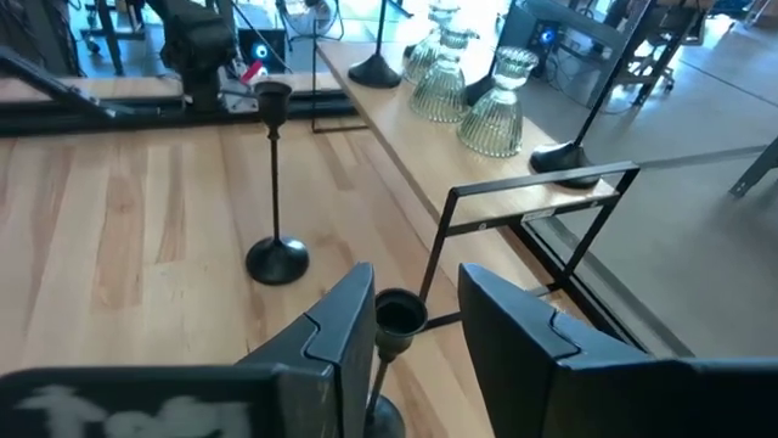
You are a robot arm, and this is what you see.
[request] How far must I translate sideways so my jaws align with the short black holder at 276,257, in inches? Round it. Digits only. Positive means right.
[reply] -5
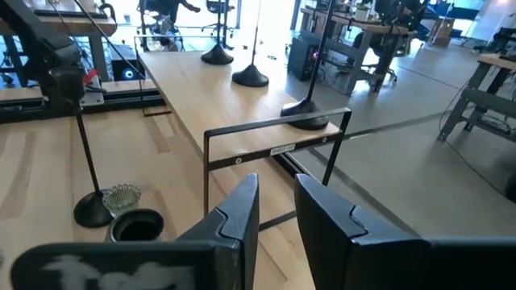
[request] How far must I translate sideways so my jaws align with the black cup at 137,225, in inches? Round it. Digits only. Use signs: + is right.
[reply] -4
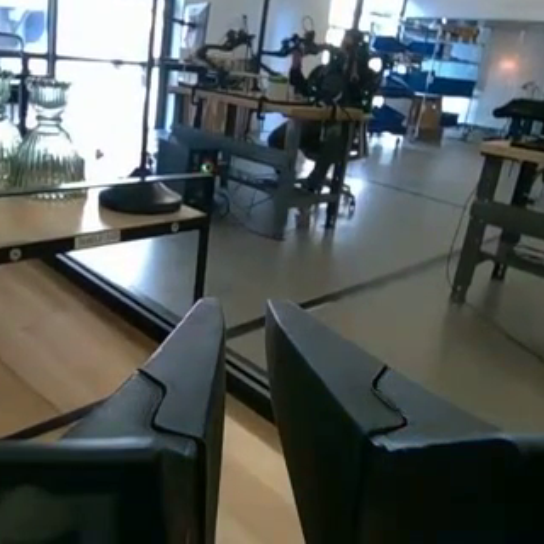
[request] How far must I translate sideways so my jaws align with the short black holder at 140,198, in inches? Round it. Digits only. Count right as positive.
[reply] -2
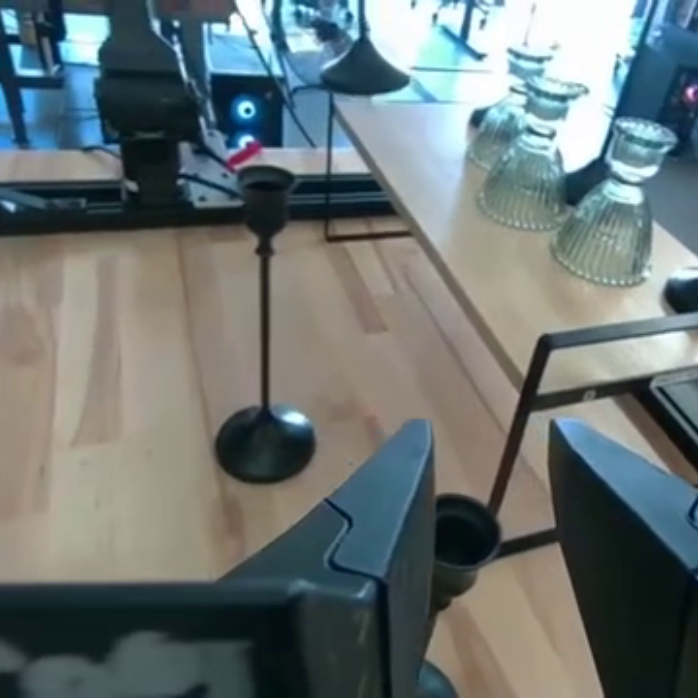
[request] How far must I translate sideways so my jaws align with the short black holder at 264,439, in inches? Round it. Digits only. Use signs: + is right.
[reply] -5
